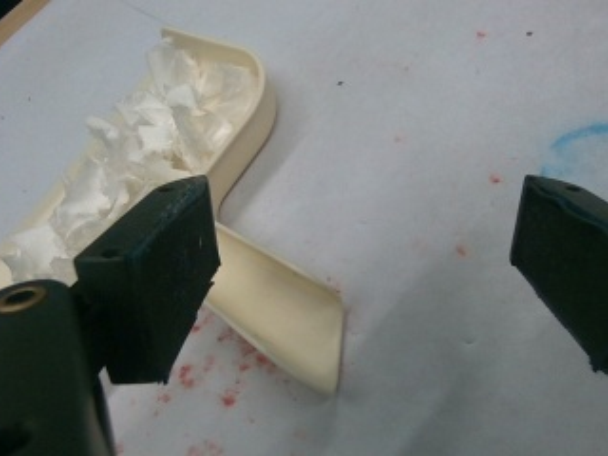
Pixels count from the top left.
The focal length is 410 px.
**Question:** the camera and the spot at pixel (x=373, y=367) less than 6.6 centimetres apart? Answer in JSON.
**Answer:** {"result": false}

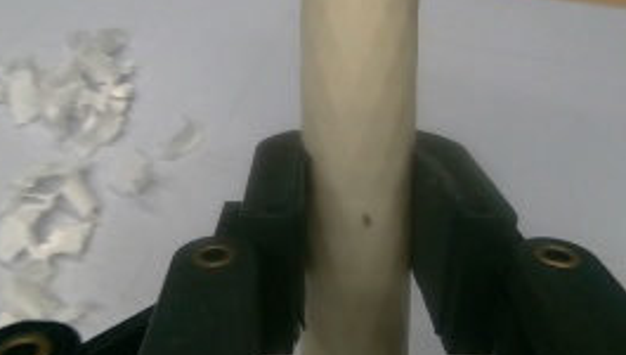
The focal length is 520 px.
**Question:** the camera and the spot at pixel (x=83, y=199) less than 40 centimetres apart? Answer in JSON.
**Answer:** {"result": true}

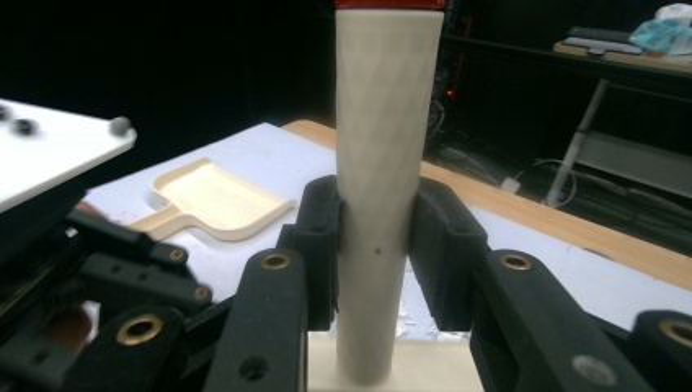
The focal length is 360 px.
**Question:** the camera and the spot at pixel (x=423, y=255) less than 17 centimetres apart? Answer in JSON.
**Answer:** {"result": true}

